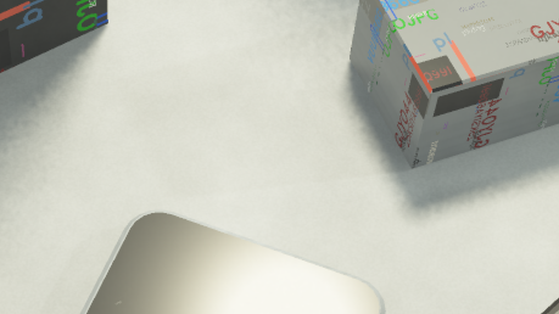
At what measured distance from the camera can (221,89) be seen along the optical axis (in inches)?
17.84

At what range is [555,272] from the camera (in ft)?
1.39

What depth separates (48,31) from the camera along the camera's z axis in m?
0.45

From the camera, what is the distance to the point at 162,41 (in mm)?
463

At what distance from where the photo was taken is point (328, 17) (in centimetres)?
47.4

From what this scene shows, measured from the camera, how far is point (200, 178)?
1.421ft
